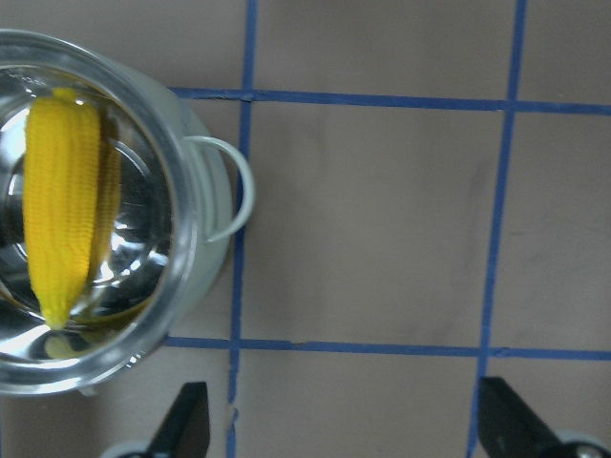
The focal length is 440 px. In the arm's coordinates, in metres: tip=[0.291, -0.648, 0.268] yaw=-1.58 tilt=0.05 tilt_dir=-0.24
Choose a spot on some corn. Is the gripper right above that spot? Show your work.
Corn: pixel (71, 180)
Going straight down, the gripper lands at: (319, 275)
Error right in the picture: about -0.184 m
Error up in the picture: about 0.090 m
Picture right, in the arm's axes = (cos(yaw), sin(yaw)) = (cos(-1.58), sin(-1.58)) = (-0.009, -1.000)
Picture up, in the arm's axes = (-sin(yaw), cos(yaw)) = (1.000, -0.009)
Move = error right * picture right + error up * picture up = -0.184 * (-0.009, -1.000) + 0.090 * (1.000, -0.009) = (0.092, 0.183) m
Target = tip + move = (0.291, -0.648) + (0.092, 0.183) = (0.383, -0.465) m
Length of the move = sqrt(0.092^2 + 0.183^2) = 0.205 m
Lined up (within 0.02 m)? 0.205 >= 0.02, so no
